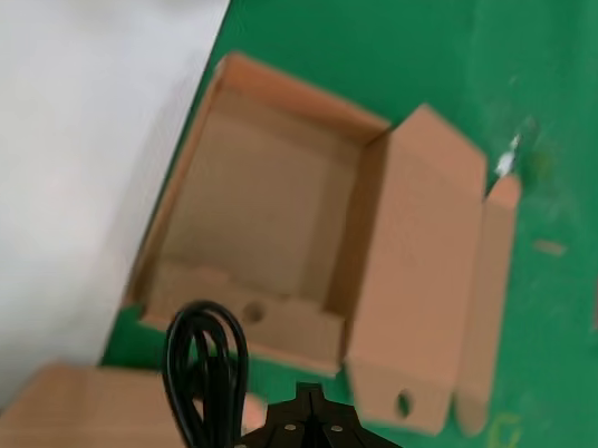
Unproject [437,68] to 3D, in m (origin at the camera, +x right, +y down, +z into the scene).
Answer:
(0.174, -0.195, 0.557)

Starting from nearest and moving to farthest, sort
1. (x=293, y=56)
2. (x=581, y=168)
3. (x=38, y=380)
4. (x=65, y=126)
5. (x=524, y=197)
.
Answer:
1. (x=38, y=380)
2. (x=65, y=126)
3. (x=293, y=56)
4. (x=524, y=197)
5. (x=581, y=168)

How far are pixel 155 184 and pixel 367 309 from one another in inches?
8.92

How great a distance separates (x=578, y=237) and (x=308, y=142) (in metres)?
0.40

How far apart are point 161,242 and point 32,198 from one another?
0.11 m

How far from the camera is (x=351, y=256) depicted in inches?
17.29

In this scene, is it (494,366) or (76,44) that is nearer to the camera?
(76,44)

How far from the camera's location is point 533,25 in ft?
2.10

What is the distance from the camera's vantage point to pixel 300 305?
15.27 inches

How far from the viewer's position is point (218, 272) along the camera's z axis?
14.33 inches

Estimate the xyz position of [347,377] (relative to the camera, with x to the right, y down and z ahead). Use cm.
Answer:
(4.9, 15.7, 44.6)

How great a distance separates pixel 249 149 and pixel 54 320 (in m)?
0.23

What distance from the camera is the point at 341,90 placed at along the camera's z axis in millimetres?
499

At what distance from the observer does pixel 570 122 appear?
24.96 inches

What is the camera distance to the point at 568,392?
54.4 centimetres

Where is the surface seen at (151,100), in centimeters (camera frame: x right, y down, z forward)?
(-13.9, -11.6, 40.7)

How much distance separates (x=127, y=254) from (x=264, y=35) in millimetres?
273

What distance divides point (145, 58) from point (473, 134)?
0.40 m

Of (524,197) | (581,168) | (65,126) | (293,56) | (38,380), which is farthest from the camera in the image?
(581,168)

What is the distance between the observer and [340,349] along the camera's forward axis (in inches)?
15.43

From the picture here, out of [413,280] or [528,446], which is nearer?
[413,280]

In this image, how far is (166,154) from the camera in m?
0.41

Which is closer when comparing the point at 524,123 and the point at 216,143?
the point at 216,143
